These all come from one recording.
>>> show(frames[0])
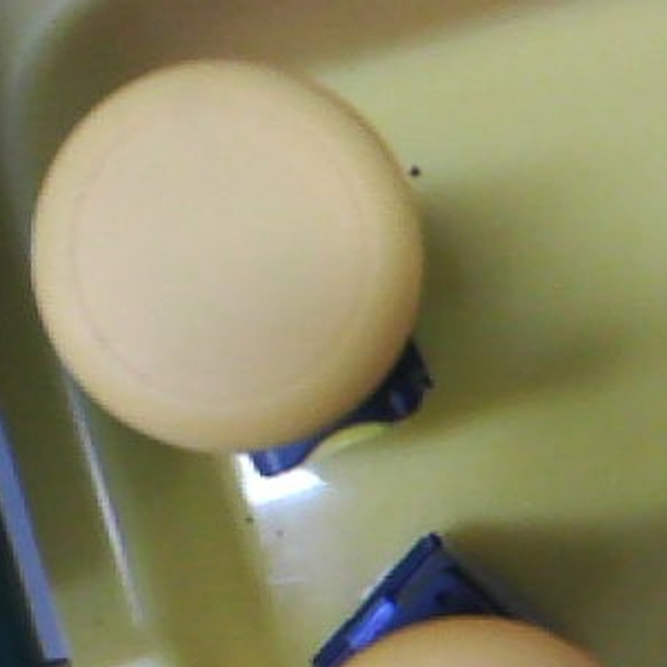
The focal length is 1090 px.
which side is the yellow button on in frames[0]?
left
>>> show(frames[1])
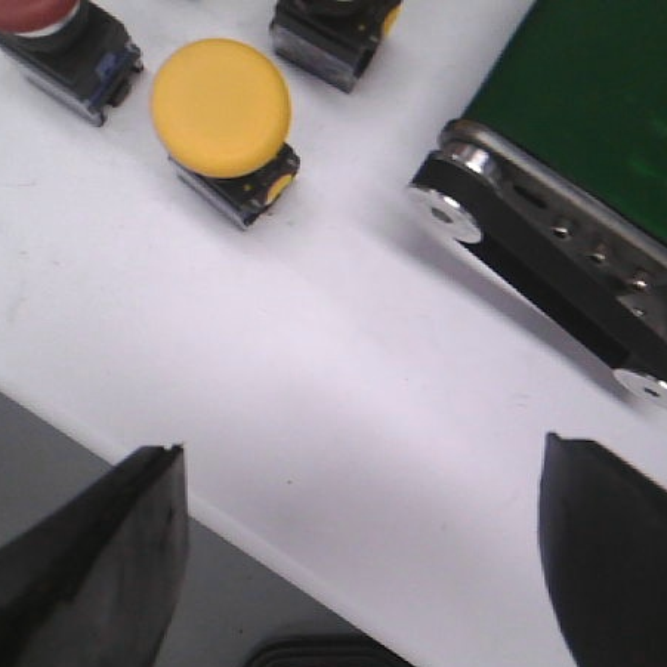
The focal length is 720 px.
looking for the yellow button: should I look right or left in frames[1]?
left
